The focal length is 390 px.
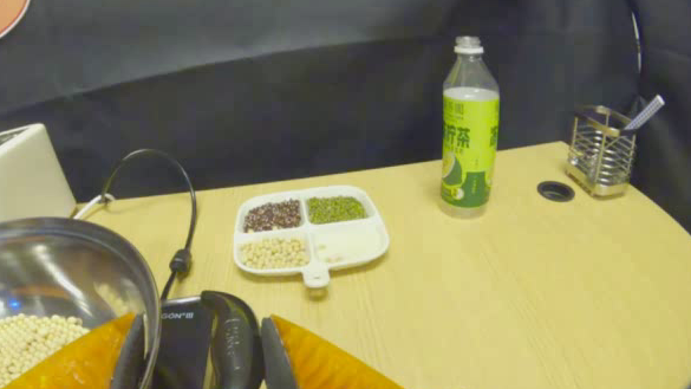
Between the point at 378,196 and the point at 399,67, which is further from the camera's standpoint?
the point at 399,67

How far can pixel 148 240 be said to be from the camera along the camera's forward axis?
1.297ft

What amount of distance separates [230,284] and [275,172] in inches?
13.27

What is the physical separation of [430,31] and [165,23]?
0.444 m

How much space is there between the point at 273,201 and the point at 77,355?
0.376 m

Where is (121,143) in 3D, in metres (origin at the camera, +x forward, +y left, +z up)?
(0.551, 0.373, 0.098)

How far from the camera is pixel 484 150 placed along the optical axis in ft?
1.279

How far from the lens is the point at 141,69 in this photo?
513 mm

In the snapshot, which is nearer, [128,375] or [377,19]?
[128,375]

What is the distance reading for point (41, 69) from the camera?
446 mm

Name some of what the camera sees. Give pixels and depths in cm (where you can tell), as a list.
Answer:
- wire holder [605,151]
- black cable [181,261]
- black induction cooktop [180,335]
- green bottle [471,131]: 38.1 cm

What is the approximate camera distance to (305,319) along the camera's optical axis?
0.991ft

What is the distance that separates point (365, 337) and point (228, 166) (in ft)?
1.445

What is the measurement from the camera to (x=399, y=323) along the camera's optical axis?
298mm

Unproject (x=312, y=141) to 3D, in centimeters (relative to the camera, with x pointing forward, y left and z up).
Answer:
(63.3, 5.4, 10.0)

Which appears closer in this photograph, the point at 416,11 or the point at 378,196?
the point at 378,196

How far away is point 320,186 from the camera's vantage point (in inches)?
20.24

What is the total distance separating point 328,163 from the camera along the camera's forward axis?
0.657 metres
